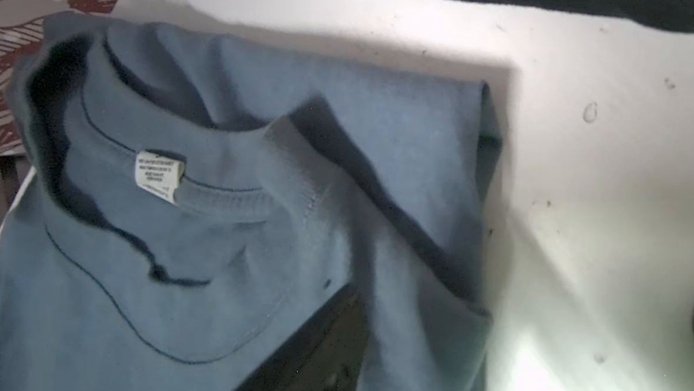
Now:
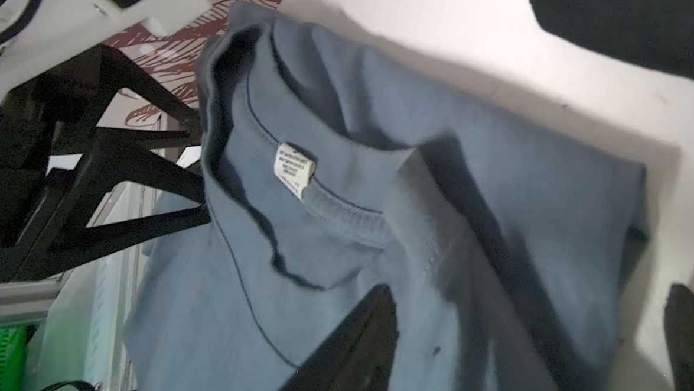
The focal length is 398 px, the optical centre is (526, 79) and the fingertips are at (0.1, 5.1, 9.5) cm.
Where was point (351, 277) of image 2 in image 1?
[238, 256]
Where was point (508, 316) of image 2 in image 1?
[392, 237]
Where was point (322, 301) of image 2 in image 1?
[213, 291]
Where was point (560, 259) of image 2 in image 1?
[427, 175]
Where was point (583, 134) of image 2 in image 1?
[439, 71]
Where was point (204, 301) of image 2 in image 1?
[73, 345]
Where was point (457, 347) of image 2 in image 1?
[346, 274]
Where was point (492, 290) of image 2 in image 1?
[374, 218]
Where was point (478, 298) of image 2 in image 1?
[361, 228]
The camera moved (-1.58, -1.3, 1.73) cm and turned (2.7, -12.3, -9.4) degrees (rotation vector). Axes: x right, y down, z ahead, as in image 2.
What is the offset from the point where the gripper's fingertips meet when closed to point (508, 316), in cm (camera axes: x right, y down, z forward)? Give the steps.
Same point in image 1: (392, 237)
Lens distortion: small
Corrected for the turn = (392, 237) rotated by (-2.7, 12.3, 9.4) degrees = (456, 233)
Shift in y = 233 − 316 = -83 px
Pixels from centre = 233 − 79 = 154 px
Depth = (focal length × move down − pixels from centre × move ahead) ÷ shift = (398 × (-1.3) − 154 × 1.73) ÷ (-83) = (-517.4 − 266.42) ÷ (-83) = -783.82 ÷ (-83) = 9.4 cm
Right of the camera ≈ -0.4 cm
Down from the camera ≈ 5.2 cm
From the fingertips = (right, down, depth) − fingertips = (-0.4, 5.2, 9.4) − (0.1, 5.1, 9.5) = (-0.5, 0.1, -0.1) cm
Is that point where the fingertips would close? yes
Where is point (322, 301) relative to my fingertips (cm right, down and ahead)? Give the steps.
Same point in image 1: (213, 291)
Lens distortion: small
Corrected for the turn = (213, 291) rotated by (-2.7, 12.3, 9.4) degrees = (301, 243)
Shift in y = 243 − 301 = -58 px
Pixels from centre = 243 − 79 = 164 px
Depth = (focal length × move down − pixels from centre × move ahead) ÷ shift = (398 × (-1.3) − 164 × 1.73) ÷ (-58) = (-517.4 − 283.72) ÷ (-58) = -801.12 ÷ (-58) = 13.8 cm
Right of the camera ≈ -7.1 cm
Down from the camera ≈ 7.2 cm
From the fingertips = (right, down, depth) − fingertips = (-7.1, 7.2, 13.8) − (0.1, 5.1, 9.5) = (-7.2, 2.1, 4.3) cm
Is that point where the fingertips would close? no
